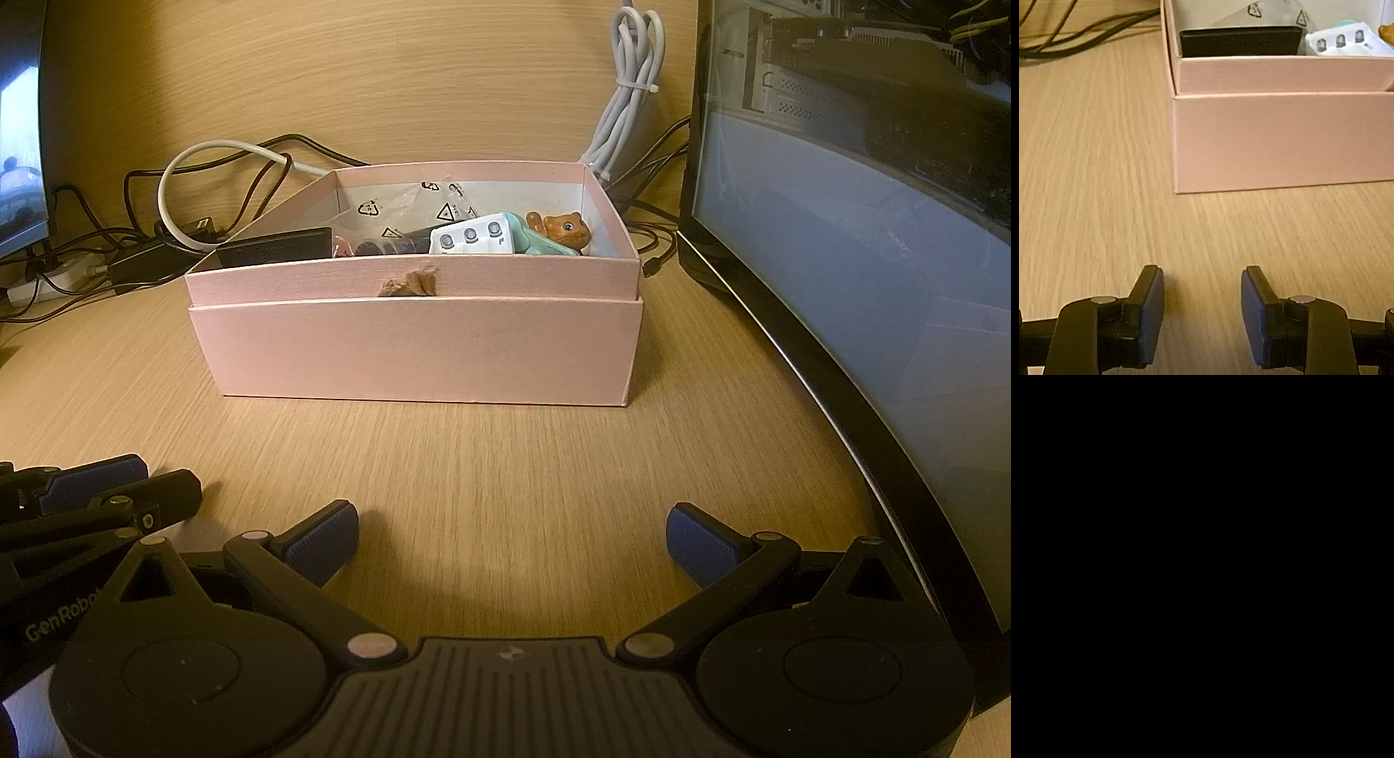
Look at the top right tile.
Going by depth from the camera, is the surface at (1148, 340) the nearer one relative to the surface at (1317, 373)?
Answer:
no
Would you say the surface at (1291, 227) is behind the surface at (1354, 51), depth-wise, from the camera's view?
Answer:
no
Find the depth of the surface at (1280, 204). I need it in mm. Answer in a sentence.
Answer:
I'd estimate 217 mm.
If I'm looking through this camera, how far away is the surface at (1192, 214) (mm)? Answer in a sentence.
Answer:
Its depth is about 211 mm.
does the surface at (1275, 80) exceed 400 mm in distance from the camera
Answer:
no
